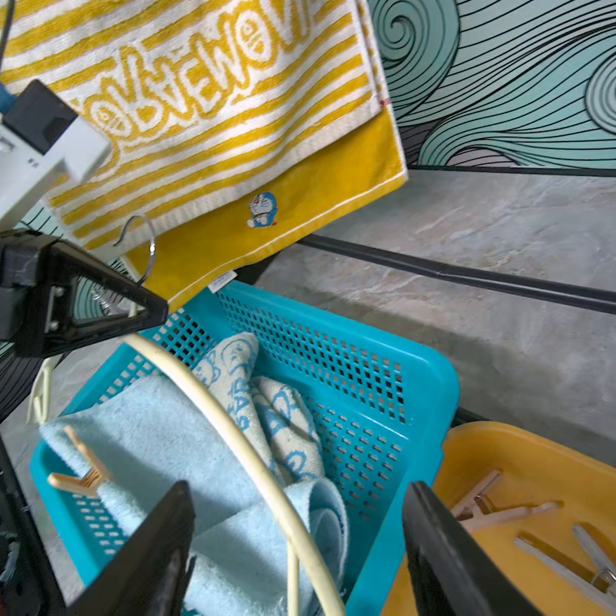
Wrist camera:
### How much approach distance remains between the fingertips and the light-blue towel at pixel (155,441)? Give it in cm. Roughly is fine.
19 cm.

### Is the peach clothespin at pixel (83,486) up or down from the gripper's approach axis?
Down.

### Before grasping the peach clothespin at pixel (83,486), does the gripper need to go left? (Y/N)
Y.

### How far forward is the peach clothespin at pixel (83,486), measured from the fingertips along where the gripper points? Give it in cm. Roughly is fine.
14 cm.

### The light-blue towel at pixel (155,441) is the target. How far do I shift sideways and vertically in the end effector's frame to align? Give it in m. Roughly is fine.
0.14 m to the left; 0.18 m down.

